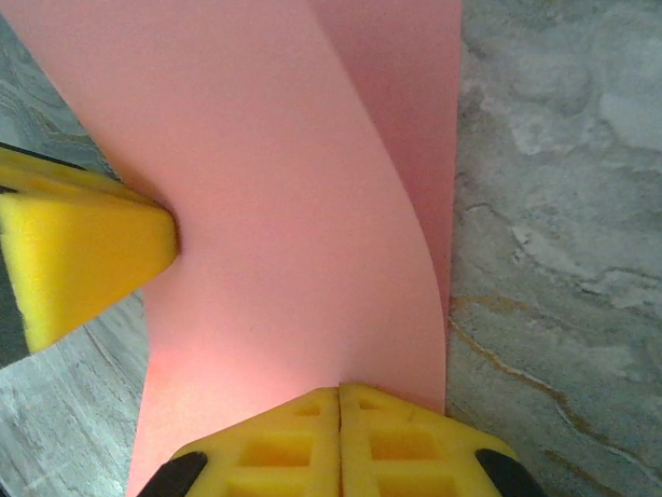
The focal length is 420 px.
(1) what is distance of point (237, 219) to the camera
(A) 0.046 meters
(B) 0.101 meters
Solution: B
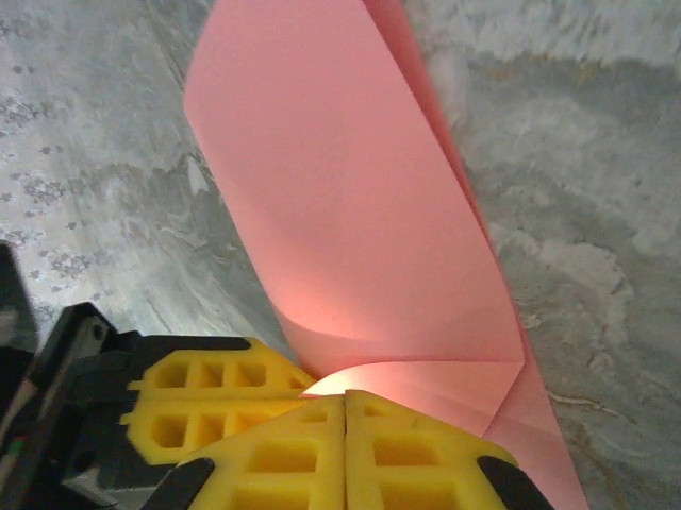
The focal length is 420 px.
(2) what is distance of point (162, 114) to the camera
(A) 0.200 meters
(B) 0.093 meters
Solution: A
